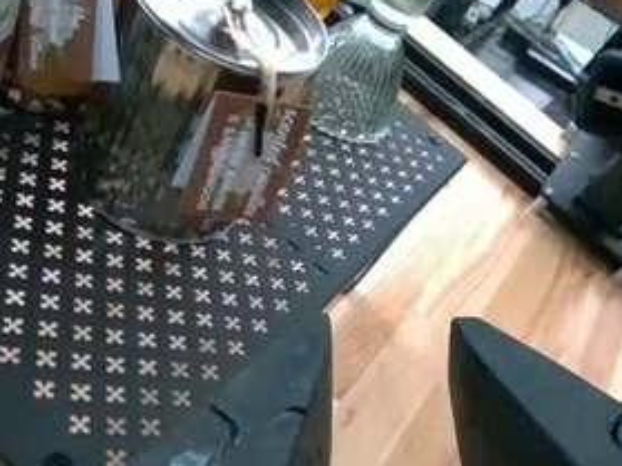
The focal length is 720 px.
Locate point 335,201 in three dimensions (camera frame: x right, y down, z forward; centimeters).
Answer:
(1.2, -1.6, 36.3)

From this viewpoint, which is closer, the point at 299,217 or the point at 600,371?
the point at 299,217

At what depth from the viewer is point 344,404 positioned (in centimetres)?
46.6

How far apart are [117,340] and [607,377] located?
19.18 inches

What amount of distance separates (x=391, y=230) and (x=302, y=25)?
0.127 m

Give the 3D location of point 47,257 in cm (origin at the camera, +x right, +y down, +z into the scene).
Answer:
(-9.5, 0.9, 26.4)

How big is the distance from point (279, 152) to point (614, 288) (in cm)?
55.6

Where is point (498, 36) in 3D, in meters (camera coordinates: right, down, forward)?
(0.851, -0.891, 3.266)

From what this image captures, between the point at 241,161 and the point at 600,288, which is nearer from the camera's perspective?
the point at 241,161

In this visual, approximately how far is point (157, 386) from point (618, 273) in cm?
60.0

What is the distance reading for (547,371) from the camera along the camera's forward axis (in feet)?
0.276

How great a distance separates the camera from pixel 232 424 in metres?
0.071

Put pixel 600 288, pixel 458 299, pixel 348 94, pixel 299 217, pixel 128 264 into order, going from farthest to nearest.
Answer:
pixel 600 288
pixel 458 299
pixel 348 94
pixel 299 217
pixel 128 264

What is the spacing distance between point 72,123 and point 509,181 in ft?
1.785

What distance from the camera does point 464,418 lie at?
0.313ft

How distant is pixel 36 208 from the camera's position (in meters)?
0.276

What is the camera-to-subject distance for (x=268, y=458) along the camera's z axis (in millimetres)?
65

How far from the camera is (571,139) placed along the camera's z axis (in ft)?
2.832

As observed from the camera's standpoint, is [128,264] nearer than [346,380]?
Yes

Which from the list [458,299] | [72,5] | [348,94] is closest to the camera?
[72,5]

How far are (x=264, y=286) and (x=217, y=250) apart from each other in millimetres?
25

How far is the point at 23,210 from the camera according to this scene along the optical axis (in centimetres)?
27.3

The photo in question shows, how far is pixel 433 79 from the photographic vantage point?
0.838m
